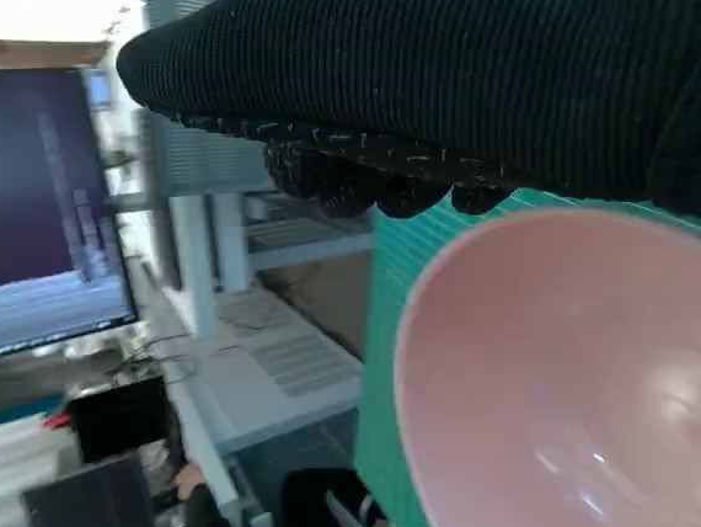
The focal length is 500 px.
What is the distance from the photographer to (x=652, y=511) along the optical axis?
18.3cm

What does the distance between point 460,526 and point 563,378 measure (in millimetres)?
79

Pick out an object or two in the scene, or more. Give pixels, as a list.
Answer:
- glove (470, 81)

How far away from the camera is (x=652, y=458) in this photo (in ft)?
0.61

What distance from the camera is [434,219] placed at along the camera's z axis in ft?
1.26

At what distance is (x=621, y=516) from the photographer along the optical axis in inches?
7.55

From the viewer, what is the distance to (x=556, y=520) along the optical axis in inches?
8.18

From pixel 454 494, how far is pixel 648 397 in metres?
0.09

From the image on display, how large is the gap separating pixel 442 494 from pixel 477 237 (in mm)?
120

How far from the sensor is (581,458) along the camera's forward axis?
206 mm

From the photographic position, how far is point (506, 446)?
221 millimetres

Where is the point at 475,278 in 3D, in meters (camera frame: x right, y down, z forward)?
(0.050, 0.006, 0.197)

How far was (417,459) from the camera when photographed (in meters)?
0.22

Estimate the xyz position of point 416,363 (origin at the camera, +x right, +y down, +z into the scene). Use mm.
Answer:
(29, 44, 217)

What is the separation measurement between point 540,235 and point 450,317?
0.181ft
